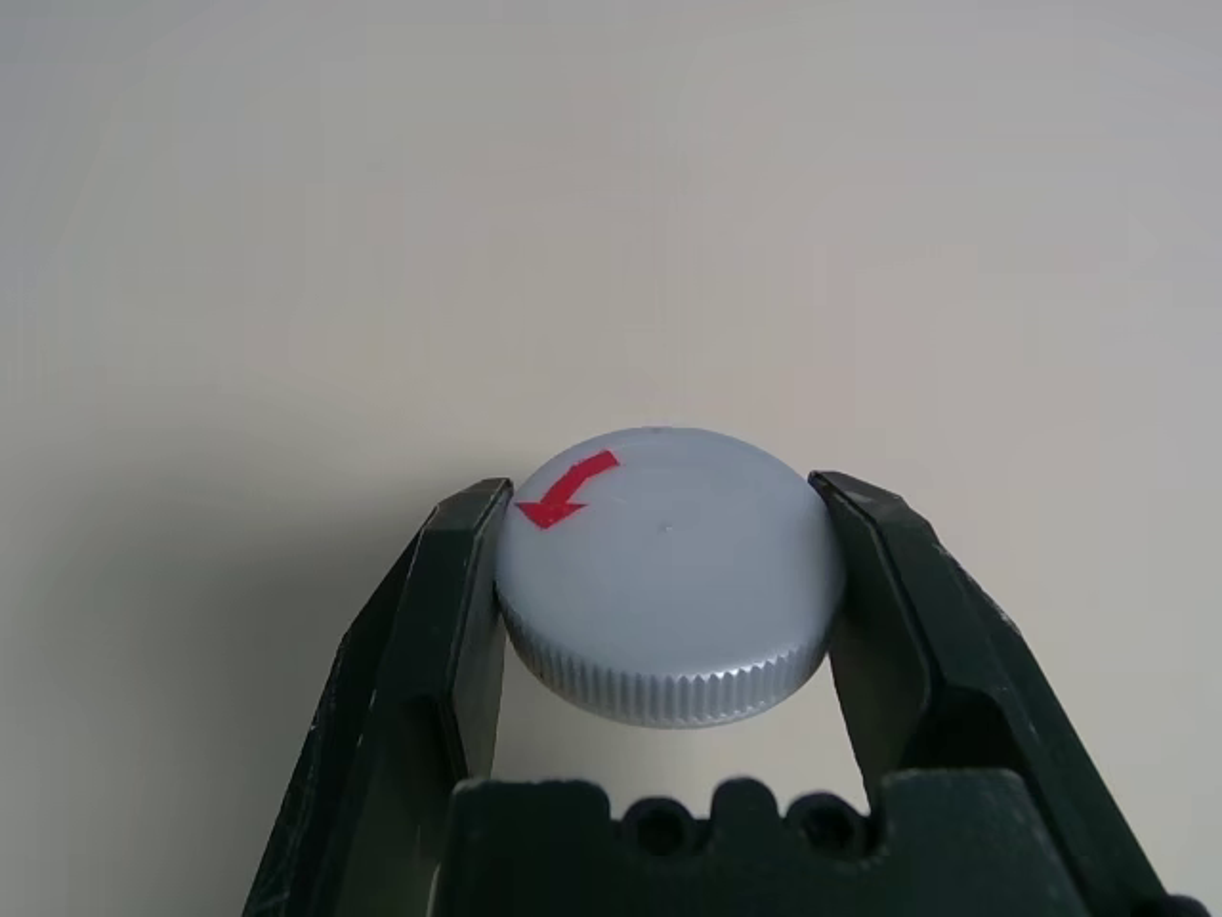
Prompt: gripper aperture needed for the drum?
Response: drum not visible

